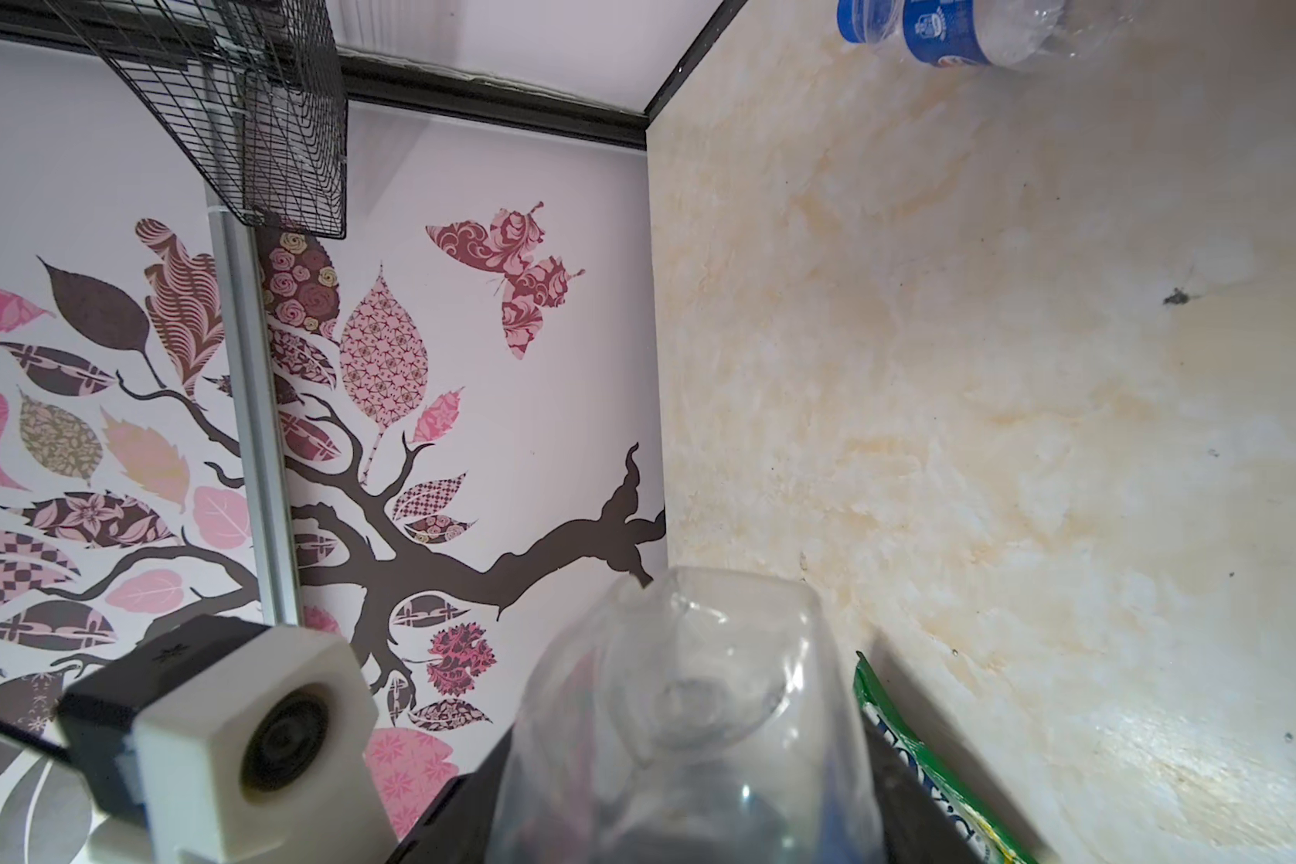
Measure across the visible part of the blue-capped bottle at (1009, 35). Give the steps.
Real size ≈ 13.5 cm
Opposite edges: (842, 35), (1108, 35)
Apparent size = 1108 − 842 = 266 px
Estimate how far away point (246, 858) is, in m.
0.110
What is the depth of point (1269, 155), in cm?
18.5
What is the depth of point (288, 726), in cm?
11.2
